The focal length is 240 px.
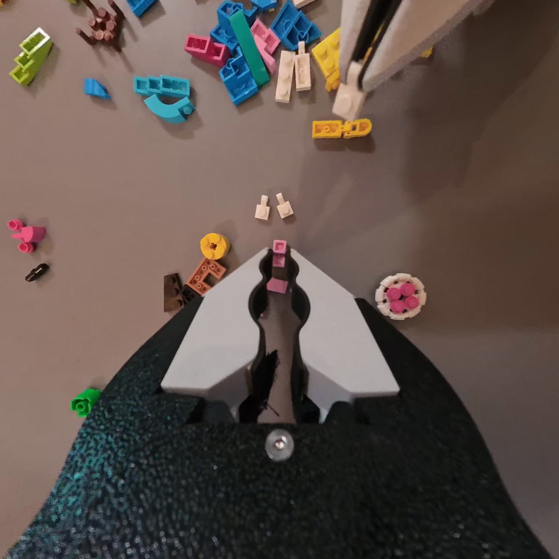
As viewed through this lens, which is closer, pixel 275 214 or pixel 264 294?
pixel 264 294

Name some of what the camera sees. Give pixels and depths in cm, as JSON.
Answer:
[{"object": "grey table", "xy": [144, 174], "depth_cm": 15.2}, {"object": "small pink brick", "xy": [279, 247], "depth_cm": 15.0}, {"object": "white plate", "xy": [348, 100], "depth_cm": 7.2}, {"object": "yellow round brick", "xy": [214, 245], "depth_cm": 15.2}, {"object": "tan angled plate", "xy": [206, 274], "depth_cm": 15.5}]

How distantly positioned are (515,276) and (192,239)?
0.199 m

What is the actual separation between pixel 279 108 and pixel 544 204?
161mm

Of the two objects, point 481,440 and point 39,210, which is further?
point 39,210

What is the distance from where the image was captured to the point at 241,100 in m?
0.138

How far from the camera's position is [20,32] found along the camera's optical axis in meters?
0.142

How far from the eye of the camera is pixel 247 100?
0.140 meters

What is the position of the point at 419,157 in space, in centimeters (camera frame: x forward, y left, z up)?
(13.9, -8.0, 7.1)

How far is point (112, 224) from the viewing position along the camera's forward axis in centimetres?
15.9

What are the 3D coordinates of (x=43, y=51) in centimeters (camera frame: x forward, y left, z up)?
(14.0, 14.0, 13.5)

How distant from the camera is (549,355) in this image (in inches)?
6.03

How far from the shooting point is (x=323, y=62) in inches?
5.14

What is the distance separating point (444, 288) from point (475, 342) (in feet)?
0.133

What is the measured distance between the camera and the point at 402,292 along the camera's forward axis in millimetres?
144

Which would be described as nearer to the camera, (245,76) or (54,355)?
(245,76)

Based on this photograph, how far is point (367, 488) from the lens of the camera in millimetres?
45

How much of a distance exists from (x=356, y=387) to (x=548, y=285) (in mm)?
163
